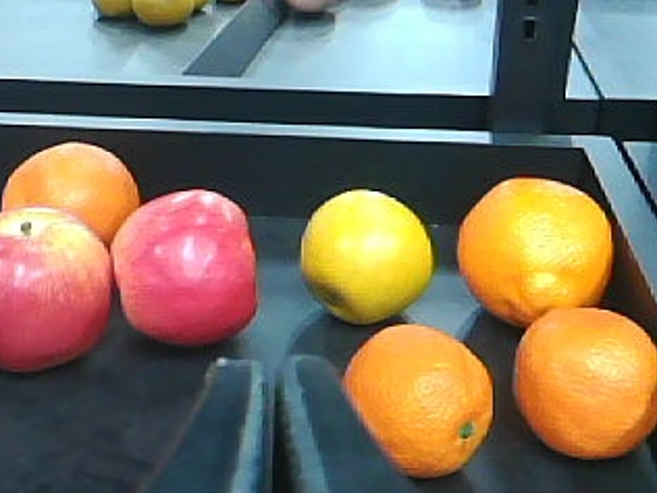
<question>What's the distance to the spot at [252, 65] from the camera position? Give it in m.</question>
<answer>Close to 1.129 meters.</answer>
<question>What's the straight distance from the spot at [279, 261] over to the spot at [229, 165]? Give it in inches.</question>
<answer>They're about 3.7 inches apart.</answer>
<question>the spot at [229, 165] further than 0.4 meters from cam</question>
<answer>yes</answer>
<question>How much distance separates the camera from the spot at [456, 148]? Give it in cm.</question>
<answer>Somewhere near 76.6 centimeters.</answer>
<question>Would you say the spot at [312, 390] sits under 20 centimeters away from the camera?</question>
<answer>yes</answer>
